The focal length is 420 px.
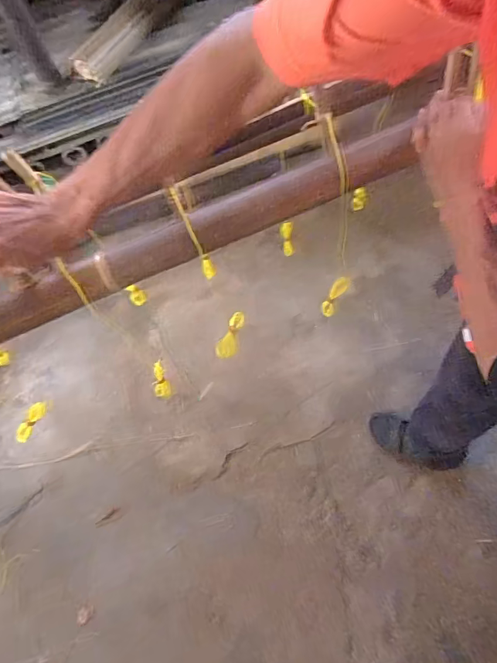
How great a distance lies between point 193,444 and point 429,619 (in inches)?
28.86

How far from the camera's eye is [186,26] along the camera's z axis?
137.1 cm

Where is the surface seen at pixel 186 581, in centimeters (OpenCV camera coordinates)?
(-16.6, 66.4, 113.0)

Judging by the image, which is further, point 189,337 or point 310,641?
point 189,337

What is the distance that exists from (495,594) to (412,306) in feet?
2.546

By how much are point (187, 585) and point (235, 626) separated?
0.517 ft

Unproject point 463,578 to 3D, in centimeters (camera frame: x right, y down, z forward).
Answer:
(53.3, 61.1, 105.1)

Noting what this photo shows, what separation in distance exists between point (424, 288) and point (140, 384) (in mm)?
941

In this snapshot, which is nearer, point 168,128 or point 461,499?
point 168,128

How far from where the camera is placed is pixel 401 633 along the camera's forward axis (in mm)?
1024

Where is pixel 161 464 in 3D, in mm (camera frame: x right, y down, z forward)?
(-249, 380, 1217)

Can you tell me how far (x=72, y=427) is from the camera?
4.291 feet

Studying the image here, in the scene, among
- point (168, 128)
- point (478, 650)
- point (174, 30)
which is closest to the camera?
point (168, 128)

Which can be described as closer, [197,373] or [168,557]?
[168,557]

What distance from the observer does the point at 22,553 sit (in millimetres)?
1167

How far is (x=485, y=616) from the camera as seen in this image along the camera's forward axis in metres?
1.018

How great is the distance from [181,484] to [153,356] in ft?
1.339

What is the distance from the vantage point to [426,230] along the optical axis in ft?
4.381

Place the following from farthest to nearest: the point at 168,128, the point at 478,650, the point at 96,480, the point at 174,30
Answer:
the point at 174,30 → the point at 96,480 → the point at 478,650 → the point at 168,128

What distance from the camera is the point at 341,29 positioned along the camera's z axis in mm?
251

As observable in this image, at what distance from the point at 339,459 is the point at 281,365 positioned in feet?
1.060

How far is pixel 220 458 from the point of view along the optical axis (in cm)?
121.1

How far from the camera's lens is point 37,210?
1.257ft
